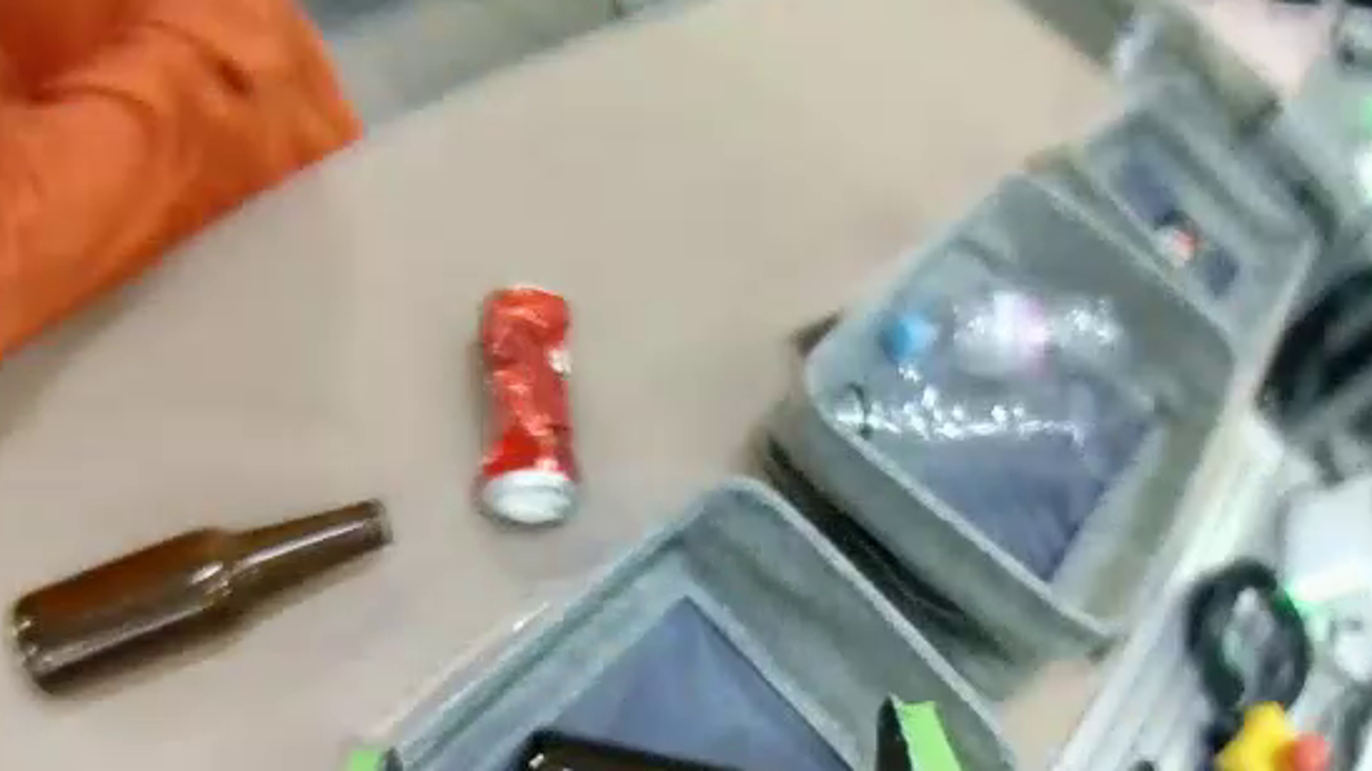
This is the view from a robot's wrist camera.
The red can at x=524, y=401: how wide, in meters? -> 0.046 meters
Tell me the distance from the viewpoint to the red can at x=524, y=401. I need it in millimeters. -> 471 millimeters
